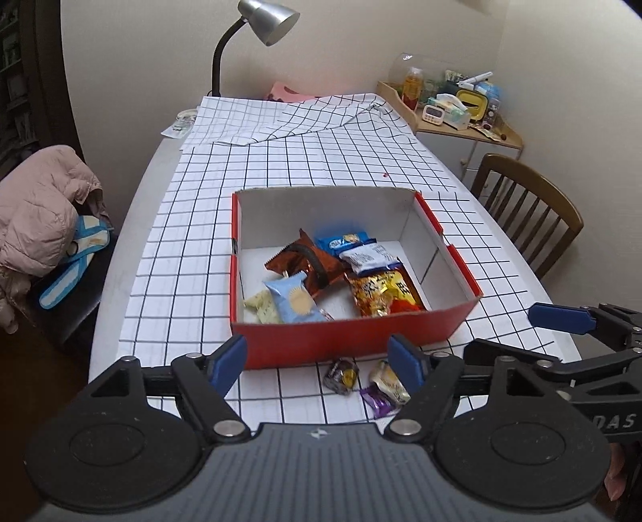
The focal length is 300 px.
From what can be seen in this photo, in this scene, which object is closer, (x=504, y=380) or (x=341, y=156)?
(x=504, y=380)

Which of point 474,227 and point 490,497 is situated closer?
point 490,497

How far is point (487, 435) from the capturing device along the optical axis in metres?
0.051

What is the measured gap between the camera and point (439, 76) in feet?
3.324

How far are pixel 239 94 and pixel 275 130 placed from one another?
38.6cm

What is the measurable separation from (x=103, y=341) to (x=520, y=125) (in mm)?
1553

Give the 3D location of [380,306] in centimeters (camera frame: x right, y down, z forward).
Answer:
(7.4, 4.6, 35.0)

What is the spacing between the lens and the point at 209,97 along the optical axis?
31.41 inches

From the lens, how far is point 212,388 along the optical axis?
77 mm

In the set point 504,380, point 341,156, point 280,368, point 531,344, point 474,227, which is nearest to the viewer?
point 504,380

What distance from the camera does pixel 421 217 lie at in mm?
430

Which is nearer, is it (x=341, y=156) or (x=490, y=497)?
(x=490, y=497)

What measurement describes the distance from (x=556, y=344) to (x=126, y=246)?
0.770 m

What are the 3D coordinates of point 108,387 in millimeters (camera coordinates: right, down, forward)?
(-65, 37, 72)

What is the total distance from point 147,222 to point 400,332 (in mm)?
463

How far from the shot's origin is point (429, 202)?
617 mm

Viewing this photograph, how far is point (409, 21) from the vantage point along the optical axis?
2.762ft

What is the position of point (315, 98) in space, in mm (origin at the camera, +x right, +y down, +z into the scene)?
(-8, -587, 933)

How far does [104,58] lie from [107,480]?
1.260 m

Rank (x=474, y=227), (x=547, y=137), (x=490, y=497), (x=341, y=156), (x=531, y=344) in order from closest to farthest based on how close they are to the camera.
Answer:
(x=490, y=497), (x=531, y=344), (x=474, y=227), (x=341, y=156), (x=547, y=137)

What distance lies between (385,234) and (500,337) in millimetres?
257

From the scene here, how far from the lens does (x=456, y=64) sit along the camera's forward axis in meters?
0.998

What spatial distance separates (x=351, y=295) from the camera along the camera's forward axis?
0.423 metres
